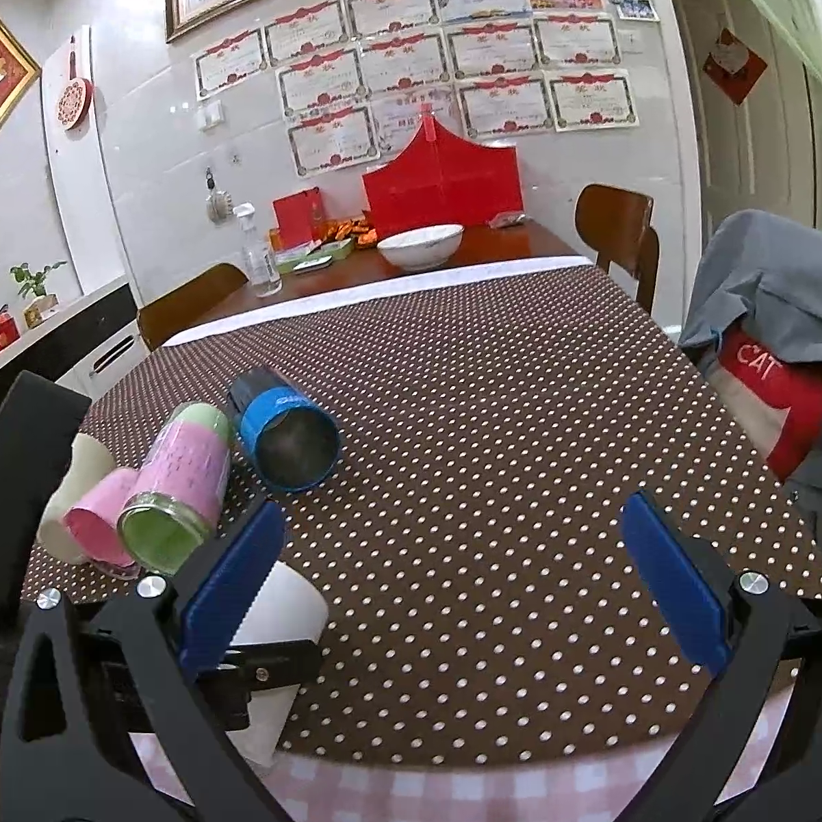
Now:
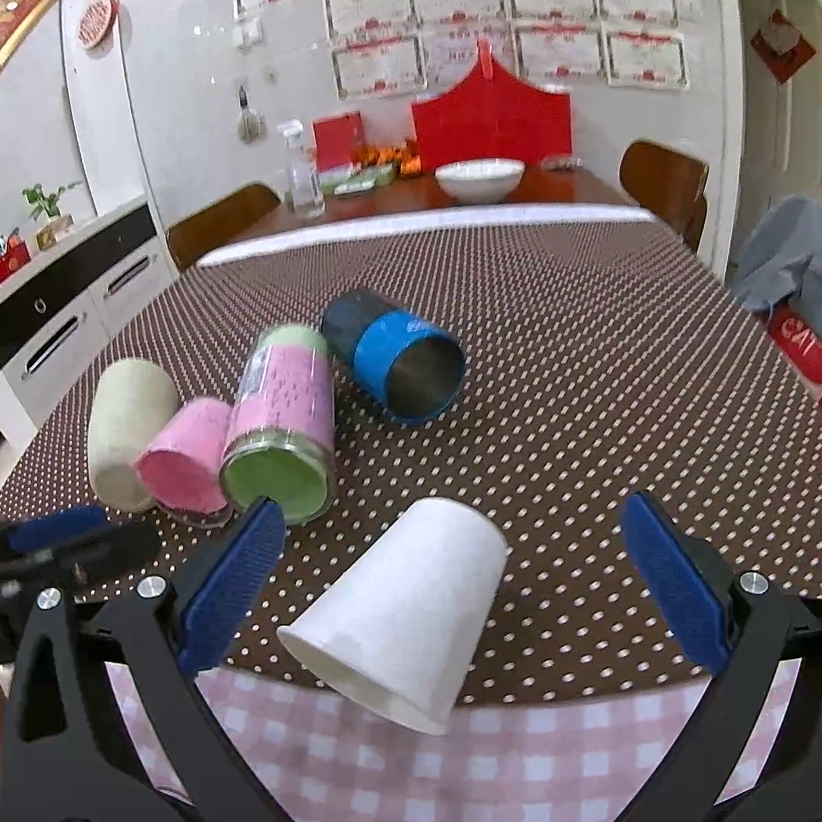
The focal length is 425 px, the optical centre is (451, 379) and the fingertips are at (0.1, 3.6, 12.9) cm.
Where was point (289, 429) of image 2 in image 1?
[170, 496]
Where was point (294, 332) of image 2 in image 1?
[199, 409]
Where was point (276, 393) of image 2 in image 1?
[163, 464]
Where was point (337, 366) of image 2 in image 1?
[236, 438]
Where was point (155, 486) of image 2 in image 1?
[83, 542]
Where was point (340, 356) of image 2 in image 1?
[237, 429]
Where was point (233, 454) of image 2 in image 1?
[124, 517]
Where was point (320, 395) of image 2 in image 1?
[205, 465]
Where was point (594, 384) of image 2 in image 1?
[498, 442]
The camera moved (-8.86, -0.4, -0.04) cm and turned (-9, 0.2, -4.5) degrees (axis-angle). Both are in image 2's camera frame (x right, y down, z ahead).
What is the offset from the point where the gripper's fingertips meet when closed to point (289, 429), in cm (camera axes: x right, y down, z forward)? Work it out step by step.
Match in image 1: (170, 496)
Lens distortion: too large to triangulate
Estimated depth ~ 21.2 cm
Right of the camera ~ -8.6 cm
Down from the camera ~ 2.6 cm
Offset = (right, down, depth) - fingertips = (-8.6, 2.6, 21.2) - (0.1, 3.6, 12.9) = (-8.7, -1.0, 8.3) cm
If I closed now, would that point be between the fingertips? no
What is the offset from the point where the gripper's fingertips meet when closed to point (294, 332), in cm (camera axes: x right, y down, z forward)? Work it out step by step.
Match in image 1: (199, 409)
Lens distortion: too large to triangulate
Estimated depth ~ 29.0 cm
Right of the camera ~ -11.3 cm
Down from the camera ~ -3.4 cm
Offset = (right, down, depth) - fingertips = (-11.3, -3.4, 29.0) - (0.1, 3.6, 12.9) = (-11.4, -7.0, 16.1) cm
If I closed now, would that point be between the fingertips? no
